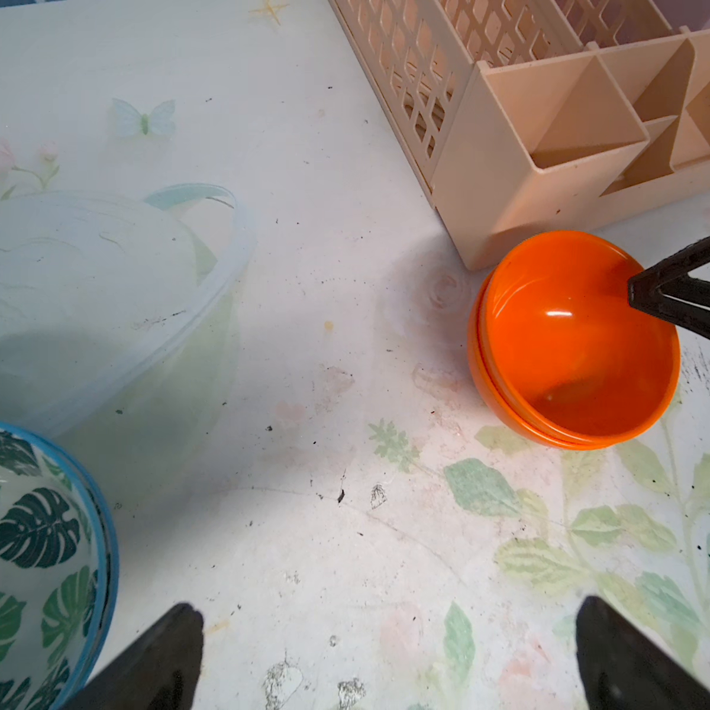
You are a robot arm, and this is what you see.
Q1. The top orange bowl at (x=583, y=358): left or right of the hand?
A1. right

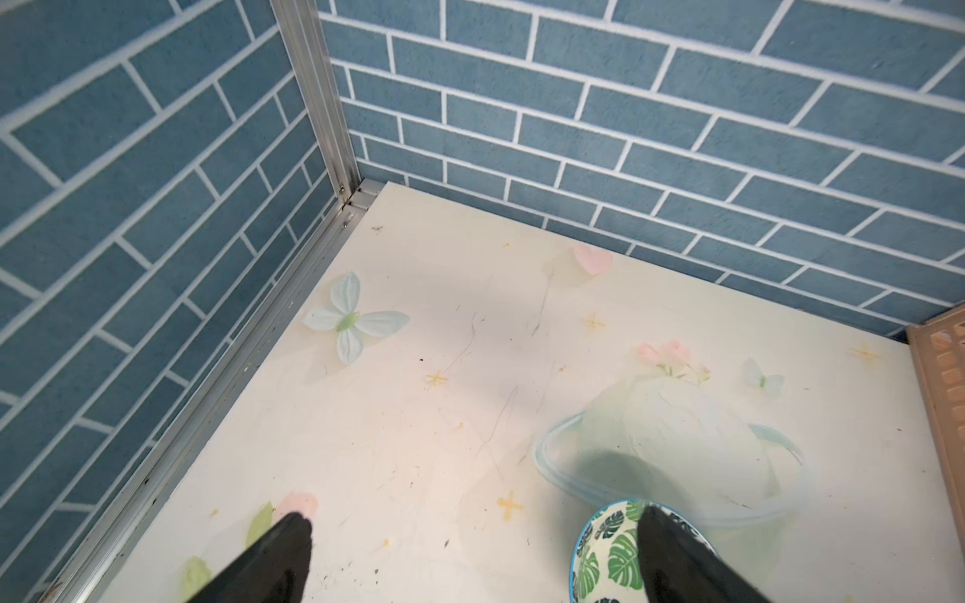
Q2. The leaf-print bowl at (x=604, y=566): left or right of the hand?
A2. right

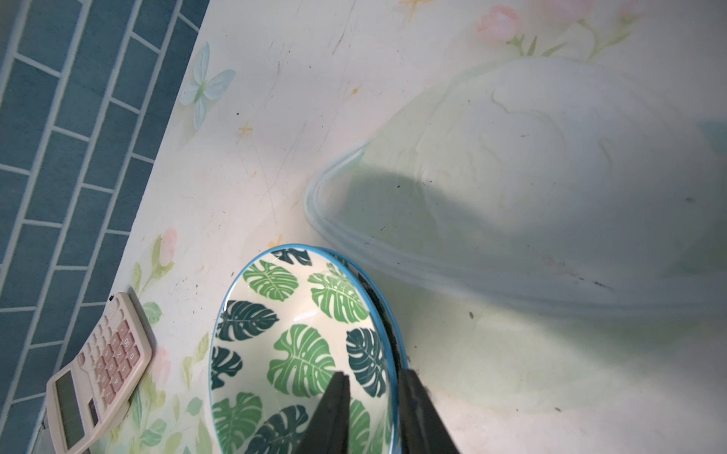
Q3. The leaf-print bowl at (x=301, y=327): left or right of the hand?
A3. left

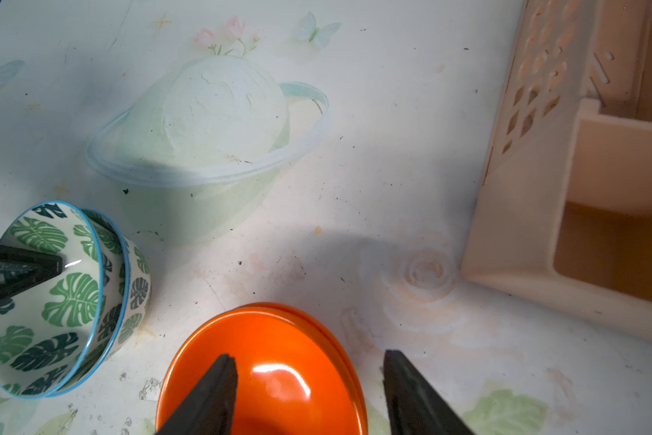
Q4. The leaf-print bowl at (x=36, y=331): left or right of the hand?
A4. left

